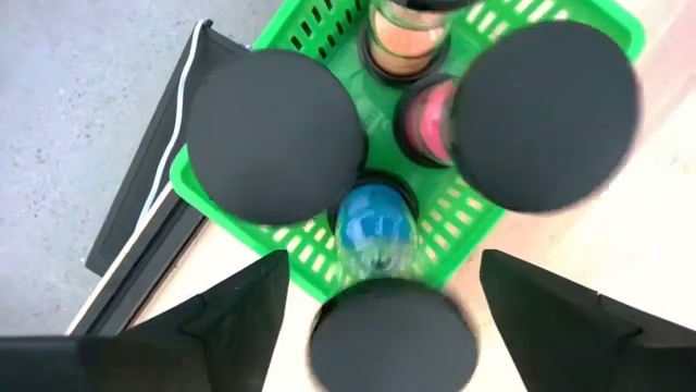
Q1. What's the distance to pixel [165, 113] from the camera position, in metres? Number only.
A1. 0.50

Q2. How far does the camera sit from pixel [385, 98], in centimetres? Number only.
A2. 18

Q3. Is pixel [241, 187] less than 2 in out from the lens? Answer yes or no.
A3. No

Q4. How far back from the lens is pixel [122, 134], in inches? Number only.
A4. 41

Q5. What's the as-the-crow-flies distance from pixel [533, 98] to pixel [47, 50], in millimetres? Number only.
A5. 1385

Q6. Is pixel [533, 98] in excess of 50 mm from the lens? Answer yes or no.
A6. Yes

